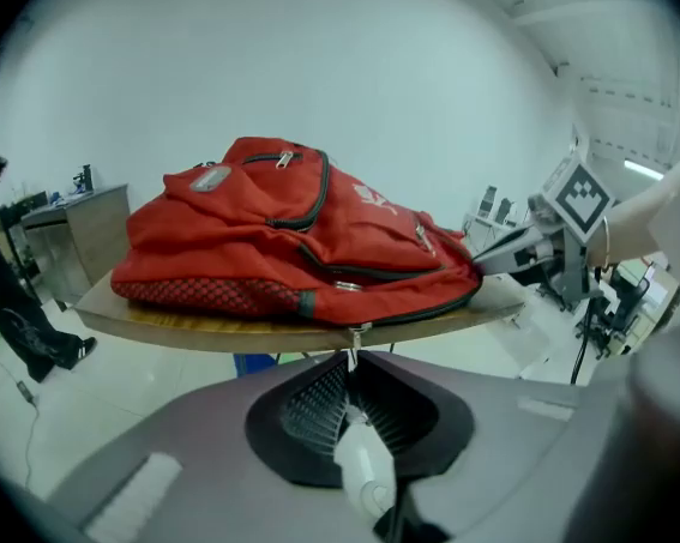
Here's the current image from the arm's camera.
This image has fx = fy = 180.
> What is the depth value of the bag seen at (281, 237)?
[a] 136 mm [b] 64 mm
a
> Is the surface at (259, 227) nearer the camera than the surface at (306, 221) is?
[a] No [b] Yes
b
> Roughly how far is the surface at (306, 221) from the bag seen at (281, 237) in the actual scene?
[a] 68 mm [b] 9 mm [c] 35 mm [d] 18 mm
c
